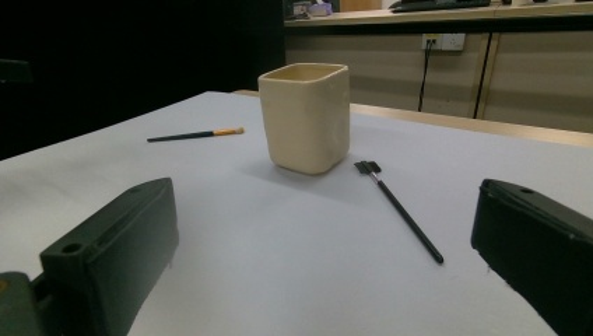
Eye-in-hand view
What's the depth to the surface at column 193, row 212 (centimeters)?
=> About 31.6 centimeters
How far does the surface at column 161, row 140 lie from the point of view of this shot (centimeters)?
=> About 49.5 centimeters
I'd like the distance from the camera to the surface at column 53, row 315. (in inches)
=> About 2.1 inches
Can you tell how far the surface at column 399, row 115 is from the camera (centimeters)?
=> About 54.7 centimeters
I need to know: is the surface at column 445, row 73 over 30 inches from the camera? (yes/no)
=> Yes
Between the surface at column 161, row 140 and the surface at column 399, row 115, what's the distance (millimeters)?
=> About 413 millimeters
